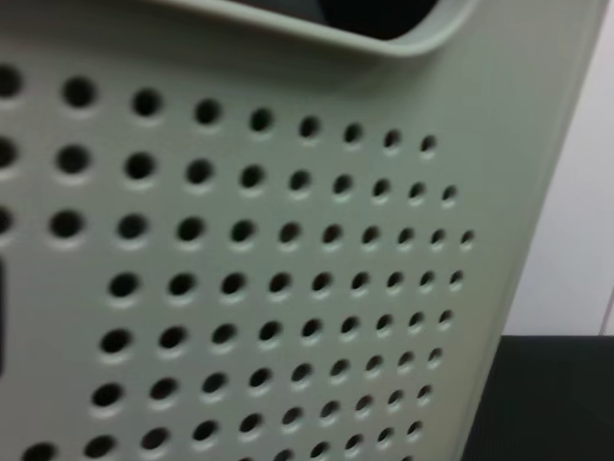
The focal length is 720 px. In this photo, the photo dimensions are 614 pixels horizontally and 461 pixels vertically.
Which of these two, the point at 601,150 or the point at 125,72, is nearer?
the point at 125,72

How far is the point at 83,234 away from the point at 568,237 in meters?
0.432

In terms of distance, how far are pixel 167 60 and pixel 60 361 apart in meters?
0.059

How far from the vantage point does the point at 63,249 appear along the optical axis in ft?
0.417

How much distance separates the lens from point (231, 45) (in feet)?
0.422

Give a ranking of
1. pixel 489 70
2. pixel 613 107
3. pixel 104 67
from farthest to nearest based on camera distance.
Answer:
pixel 613 107 > pixel 489 70 > pixel 104 67

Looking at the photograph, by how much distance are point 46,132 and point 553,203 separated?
0.422 meters

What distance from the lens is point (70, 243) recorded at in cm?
12.7

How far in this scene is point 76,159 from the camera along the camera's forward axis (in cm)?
12.5

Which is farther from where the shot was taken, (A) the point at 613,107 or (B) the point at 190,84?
(A) the point at 613,107

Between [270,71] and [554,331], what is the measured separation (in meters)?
0.444

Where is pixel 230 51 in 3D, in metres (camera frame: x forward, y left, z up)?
(0.129, 0.014, 0.032)

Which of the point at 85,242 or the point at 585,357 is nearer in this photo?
the point at 85,242

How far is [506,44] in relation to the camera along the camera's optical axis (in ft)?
0.552

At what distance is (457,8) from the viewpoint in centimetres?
14.9

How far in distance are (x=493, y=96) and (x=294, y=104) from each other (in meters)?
0.057

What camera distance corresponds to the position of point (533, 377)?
17.71 inches

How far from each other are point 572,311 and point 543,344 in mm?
37

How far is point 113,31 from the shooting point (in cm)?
11.7

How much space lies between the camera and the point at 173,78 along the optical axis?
0.413 feet

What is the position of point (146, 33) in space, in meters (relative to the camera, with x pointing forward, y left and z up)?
(0.120, 0.026, 0.033)

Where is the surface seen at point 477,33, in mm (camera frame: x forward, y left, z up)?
(162, -38, 44)

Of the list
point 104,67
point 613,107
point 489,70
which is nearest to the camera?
point 104,67
